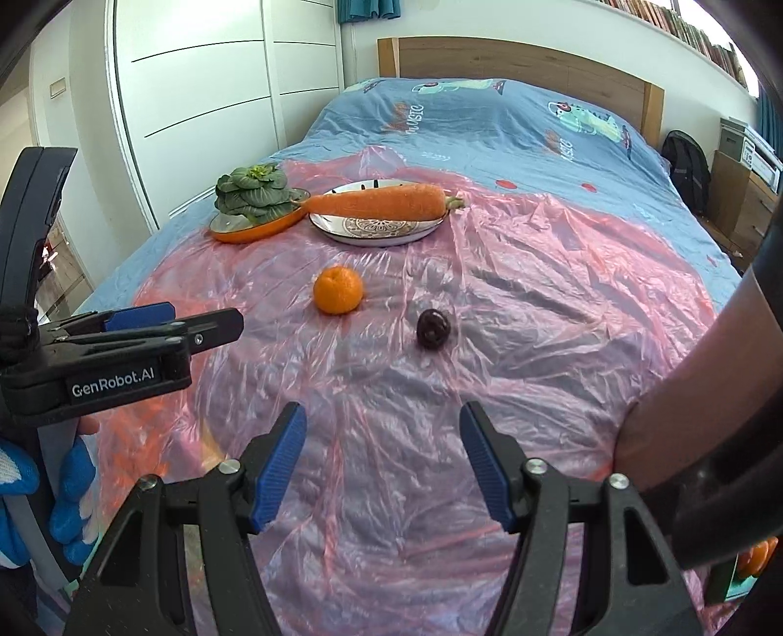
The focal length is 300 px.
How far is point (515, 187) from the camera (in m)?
0.464
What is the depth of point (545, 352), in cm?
20.6
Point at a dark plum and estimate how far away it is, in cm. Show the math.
Position in the image: (433, 329)
Opposite edges: (427, 349), (439, 310)
Apparent span = sqrt((439 - 427)^2 + (349 - 310)^2) = 41 px
True span: about 3.1 cm
Depth = focal length * true span / apparent span = 300 * 3.1 / 41 = 22.7 cm
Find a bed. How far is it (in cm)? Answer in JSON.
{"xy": [490, 113], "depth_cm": 75.2}
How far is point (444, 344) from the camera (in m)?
0.227
